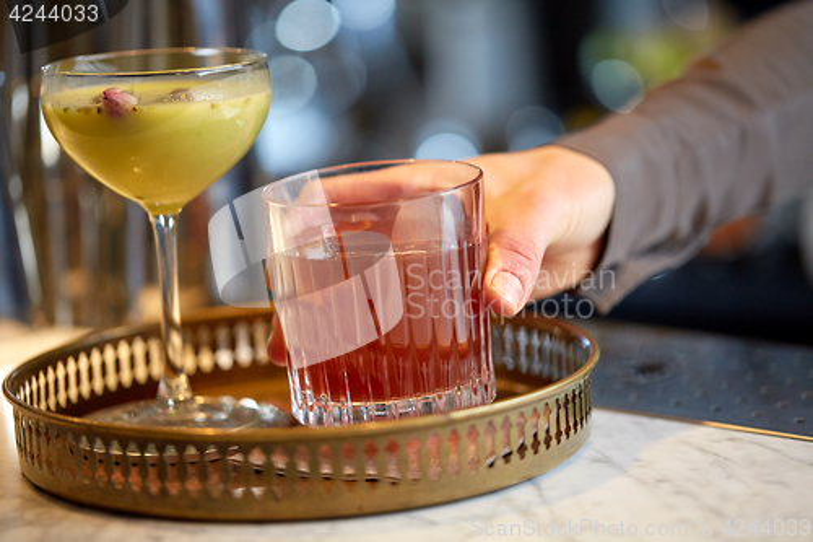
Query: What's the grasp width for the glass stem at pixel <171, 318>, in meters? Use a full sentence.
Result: The real-world width of the glass stem at pixel <171, 318> is close to 0.007 meters.
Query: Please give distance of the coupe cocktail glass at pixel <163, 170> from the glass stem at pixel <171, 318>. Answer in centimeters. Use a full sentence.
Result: Between the coupe cocktail glass at pixel <163, 170> and the glass stem at pixel <171, 318>, the distance is 6.0 centimeters.
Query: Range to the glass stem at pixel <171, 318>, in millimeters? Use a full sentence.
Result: Measured from the camera, the glass stem at pixel <171, 318> is 513 millimeters away.
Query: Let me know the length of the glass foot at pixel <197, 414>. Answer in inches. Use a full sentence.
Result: The estimated length of the glass foot at pixel <197, 414> is 3.2 inches.
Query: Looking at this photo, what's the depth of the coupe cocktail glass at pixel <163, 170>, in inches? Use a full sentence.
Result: Along the camera's viewing axis, the coupe cocktail glass at pixel <163, 170> is 19.7 inches out.
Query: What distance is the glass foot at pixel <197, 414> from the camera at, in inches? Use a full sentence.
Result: The estimated depth of the glass foot at pixel <197, 414> from the camera is 19.7 inches.
